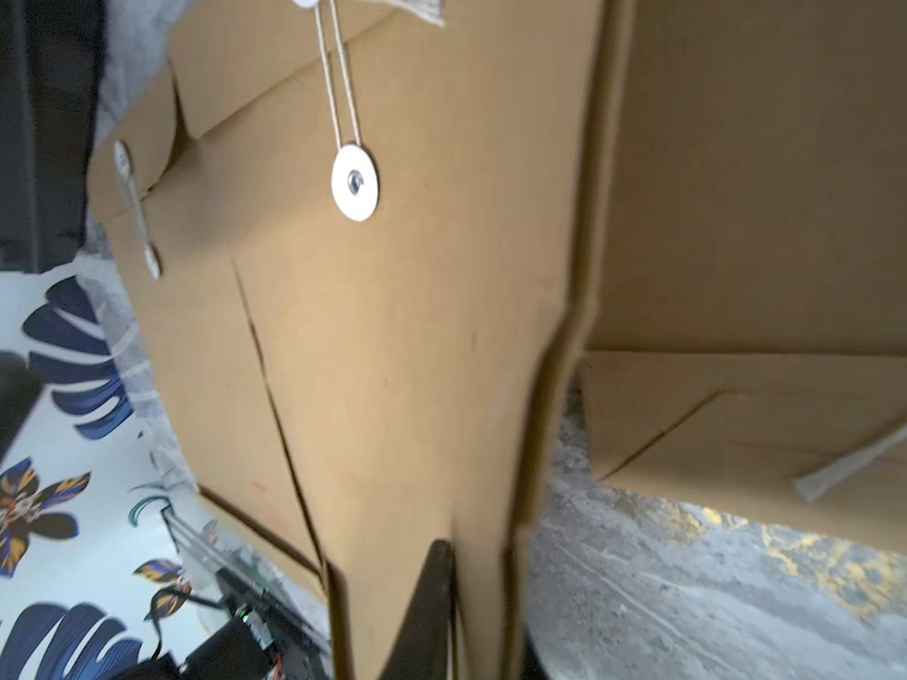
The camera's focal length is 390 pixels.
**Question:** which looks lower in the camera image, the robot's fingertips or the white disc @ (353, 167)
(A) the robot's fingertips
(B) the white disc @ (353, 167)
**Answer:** (A) the robot's fingertips

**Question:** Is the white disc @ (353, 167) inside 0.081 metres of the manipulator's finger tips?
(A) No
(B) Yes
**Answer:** (A) No

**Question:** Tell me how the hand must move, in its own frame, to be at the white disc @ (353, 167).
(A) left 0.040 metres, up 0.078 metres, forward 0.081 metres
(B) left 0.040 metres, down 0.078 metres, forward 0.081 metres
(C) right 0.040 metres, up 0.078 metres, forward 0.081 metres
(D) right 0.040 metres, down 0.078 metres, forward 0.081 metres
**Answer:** (A) left 0.040 metres, up 0.078 metres, forward 0.081 metres

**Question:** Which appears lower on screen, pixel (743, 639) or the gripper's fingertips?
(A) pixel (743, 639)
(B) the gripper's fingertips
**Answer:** (A) pixel (743, 639)

